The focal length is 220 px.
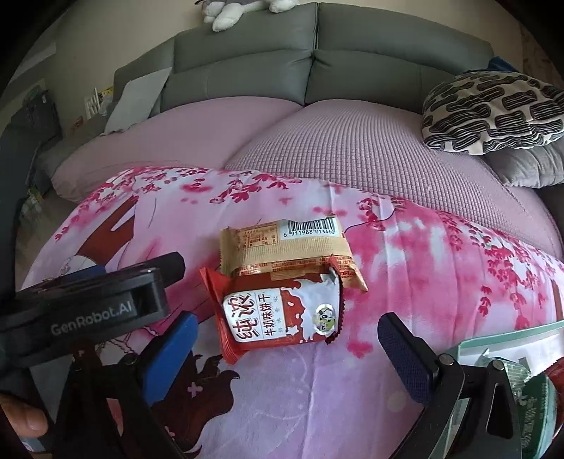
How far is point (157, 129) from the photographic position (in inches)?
20.66

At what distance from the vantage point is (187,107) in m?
0.658

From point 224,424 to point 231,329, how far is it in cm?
6.3

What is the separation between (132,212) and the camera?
218 millimetres

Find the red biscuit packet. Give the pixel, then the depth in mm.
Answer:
(282, 314), 113 mm

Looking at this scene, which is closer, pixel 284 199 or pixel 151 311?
pixel 151 311

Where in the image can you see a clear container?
(528, 388)

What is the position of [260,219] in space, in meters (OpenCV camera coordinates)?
(-0.024, -0.028, 0.199)

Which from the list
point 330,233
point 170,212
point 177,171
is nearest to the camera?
point 330,233

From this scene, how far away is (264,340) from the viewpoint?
117mm

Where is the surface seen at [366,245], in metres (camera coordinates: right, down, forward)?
(0.067, -0.003, 0.173)

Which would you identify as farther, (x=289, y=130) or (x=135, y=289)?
(x=289, y=130)

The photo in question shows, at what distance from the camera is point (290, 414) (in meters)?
0.099

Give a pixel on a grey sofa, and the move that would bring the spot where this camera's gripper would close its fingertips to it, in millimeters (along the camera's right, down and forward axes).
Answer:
[353,70], offset (230, -651, 401)

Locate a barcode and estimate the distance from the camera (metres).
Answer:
(311, 227), 0.136 metres

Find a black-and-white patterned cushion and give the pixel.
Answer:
[493,112]

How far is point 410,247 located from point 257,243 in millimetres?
131

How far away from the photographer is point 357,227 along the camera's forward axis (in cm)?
18.7

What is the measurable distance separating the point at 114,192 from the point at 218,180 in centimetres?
18.8

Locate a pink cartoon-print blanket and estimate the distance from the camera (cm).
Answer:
(405,268), 15.5 cm

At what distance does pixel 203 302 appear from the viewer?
5.88 inches

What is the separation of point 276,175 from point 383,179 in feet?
0.447

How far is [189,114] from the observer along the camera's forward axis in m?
0.576
